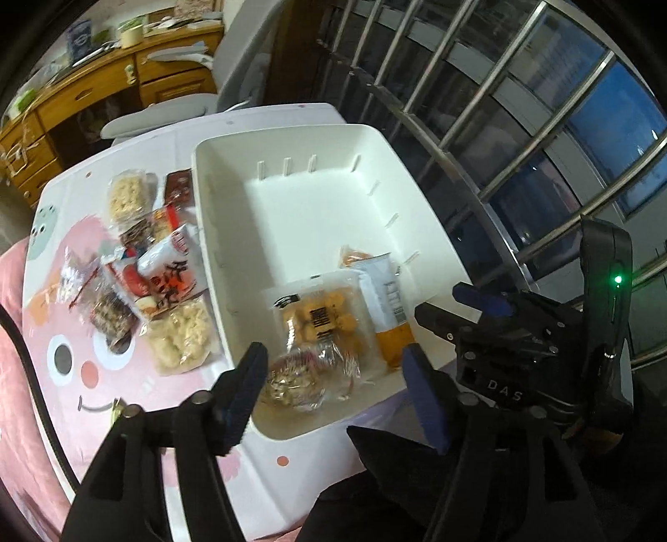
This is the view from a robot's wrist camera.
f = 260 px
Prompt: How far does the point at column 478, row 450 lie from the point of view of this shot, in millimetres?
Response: I'd estimate 51 millimetres.

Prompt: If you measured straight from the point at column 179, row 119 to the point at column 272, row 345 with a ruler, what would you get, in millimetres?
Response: Somewhere around 463 millimetres.

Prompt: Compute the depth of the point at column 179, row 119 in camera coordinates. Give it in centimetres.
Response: It's about 36.2 centimetres away.

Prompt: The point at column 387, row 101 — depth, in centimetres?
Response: 44.8 centimetres from the camera.

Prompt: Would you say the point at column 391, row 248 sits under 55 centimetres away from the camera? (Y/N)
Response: Y

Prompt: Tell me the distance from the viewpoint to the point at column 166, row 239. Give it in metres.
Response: Somewhere near 0.194 metres.

